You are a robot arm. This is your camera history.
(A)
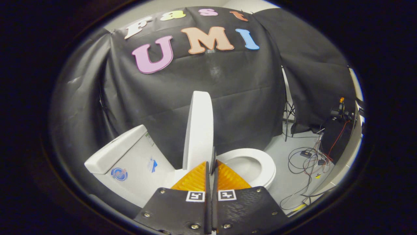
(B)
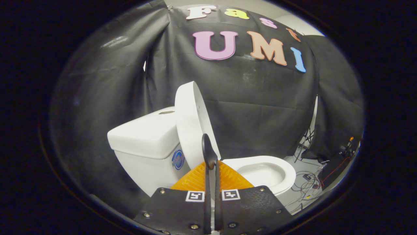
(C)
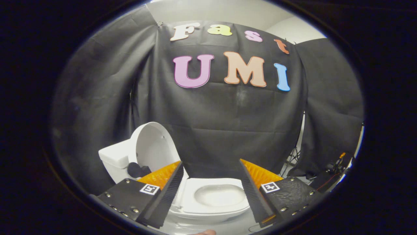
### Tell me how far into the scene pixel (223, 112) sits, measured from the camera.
approximately 75.3 cm

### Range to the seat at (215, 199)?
approximately 40.2 cm

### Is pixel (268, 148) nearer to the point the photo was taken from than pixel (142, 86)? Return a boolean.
false

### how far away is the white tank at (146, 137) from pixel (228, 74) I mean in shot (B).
approximately 65.7 cm

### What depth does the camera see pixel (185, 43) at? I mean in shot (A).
approximately 53.8 cm

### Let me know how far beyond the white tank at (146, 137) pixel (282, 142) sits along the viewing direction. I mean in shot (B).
approximately 64.2 cm

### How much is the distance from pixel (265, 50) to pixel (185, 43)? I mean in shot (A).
approximately 69.8 cm

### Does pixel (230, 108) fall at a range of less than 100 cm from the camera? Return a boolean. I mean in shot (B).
true

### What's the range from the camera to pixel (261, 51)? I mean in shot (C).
approximately 69.1 cm

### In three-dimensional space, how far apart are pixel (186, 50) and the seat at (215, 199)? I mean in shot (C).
approximately 118.6 cm

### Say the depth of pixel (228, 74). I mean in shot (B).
approximately 62.9 cm

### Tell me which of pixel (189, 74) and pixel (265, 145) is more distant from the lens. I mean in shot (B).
pixel (265, 145)

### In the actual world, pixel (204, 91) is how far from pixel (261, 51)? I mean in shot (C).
approximately 71.9 cm

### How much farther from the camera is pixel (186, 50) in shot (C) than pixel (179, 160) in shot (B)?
51.9 cm

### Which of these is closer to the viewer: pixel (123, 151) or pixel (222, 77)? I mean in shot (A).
pixel (123, 151)

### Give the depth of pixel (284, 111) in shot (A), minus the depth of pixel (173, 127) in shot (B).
90.3 cm

